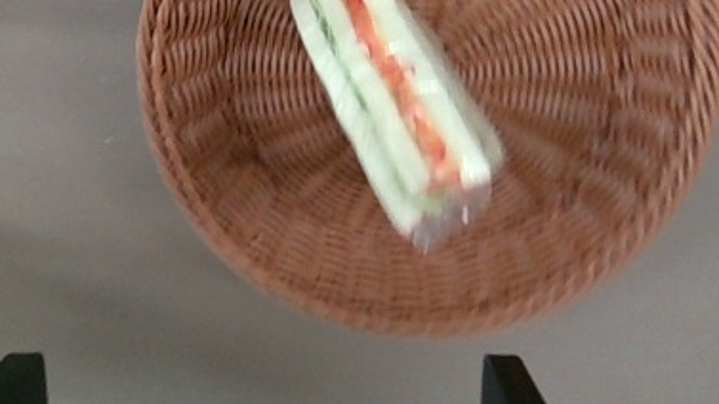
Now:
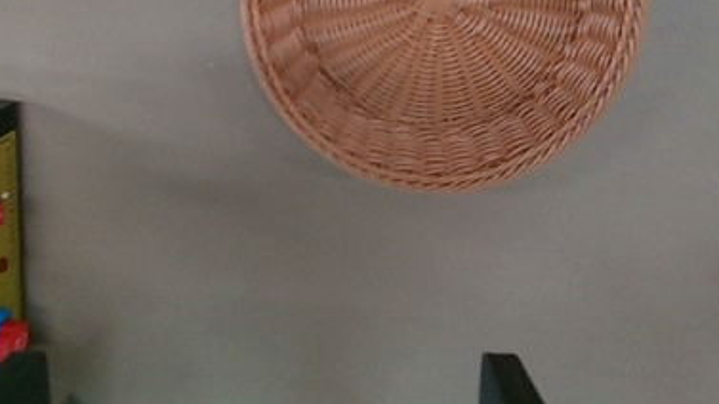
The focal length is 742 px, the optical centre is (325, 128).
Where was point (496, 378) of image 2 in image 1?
on the gripper
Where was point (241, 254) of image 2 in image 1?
[148, 379]
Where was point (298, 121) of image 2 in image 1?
[218, 235]
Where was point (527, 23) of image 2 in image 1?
[542, 112]
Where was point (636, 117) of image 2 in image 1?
[679, 237]
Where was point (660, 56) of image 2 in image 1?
out of view
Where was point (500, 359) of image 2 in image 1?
on the gripper
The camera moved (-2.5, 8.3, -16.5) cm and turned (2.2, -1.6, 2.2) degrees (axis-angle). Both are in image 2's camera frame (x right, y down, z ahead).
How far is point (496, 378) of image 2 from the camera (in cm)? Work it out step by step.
In image 1: it moves with the camera, so can't triangulate
Estimated depth ≈ 13.4 cm
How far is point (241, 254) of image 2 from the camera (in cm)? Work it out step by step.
In image 1: (148, 379)
Lens distortion: small
With the camera's turn undone = (148, 379) rotated by (-2.2, 1.6, -2.2) degrees = (178, 416)
Disparity in y = 416 - 254 = 162 px
Pixels from centre = 416 - 128 = 288 px
Depth = (focal length × move down - pixels from centre × move ahead) / disparity = (742 × 8.3 - 288 × (-16.5)) / 162 = (6158.6 - (-4752)) / 162 = 10910.6 / 162 = 67.3 cm
